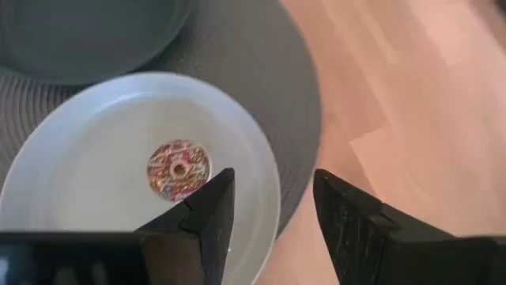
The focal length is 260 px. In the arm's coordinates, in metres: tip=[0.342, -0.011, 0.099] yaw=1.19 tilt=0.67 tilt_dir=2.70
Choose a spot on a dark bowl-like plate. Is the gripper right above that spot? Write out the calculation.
Dark bowl-like plate: at (74, 42)
Where the gripper would land: (260, 204)
Offset right in the image ≈ -0.169 m
Offset up in the image ≈ 0.143 m
Image right, in the arm's axes = (cos(yaw), sin(yaw)) = (cos(1.19), sin(1.19)) = (0.372, 0.928)
Image up, in the arm's axes = (-sin(yaw), cos(yaw)) = (-0.928, 0.372)
Move = offset right × image right + offset up × image up = -0.169 × (0.372, 0.928) + 0.143 × (-0.928, 0.372) = (-0.196, -0.104) m
Target = tip + move = (0.342, -0.011) + (-0.196, -0.104) = (0.146, -0.115) m
Distance to move = √((-0.196)² + (-0.104)²) = 0.222 m
Lined up (within 0.02 m)? 0.222 ≥ 0.02, so no
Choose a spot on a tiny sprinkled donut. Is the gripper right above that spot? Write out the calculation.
Tiny sprinkled donut: at (178, 165)
Where the gripper would land: (260, 204)
Offset right in the image ≈ -0.063 m
Offset up in the image ≈ 0.028 m
Image right, in the arm's axes = (cos(yaw), sin(yaw)) = (cos(1.19), sin(1.19)) = (0.372, 0.928)
Image up, in the arm's axes = (-sin(yaw), cos(yaw)) = (-0.928, 0.372)
Move = offset right × image right + offset up × image up = -0.063 × (0.372, 0.928) + 0.028 × (-0.928, 0.372) = (-0.049, -0.048) m
Target = tip + move = (0.342, -0.011) + (-0.049, -0.048) = (0.293, -0.059) m
Distance to move = √((-0.049)² + (-0.048)²) = 0.069 m
Lined up (within 0.02 m)? 0.069 ≥ 0.02, so no
